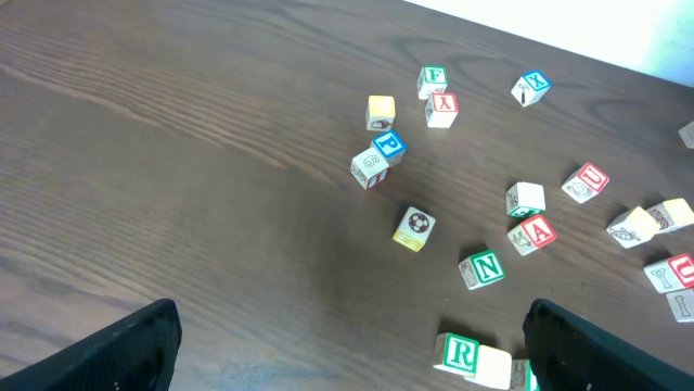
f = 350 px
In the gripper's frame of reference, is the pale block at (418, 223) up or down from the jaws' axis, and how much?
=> down: 11.0 cm
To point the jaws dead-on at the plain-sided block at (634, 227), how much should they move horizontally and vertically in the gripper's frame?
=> right: 30.9 cm / down: 12.5 cm
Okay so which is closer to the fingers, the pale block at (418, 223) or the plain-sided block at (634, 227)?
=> closer: the pale block
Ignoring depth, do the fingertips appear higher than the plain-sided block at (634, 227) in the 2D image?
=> no
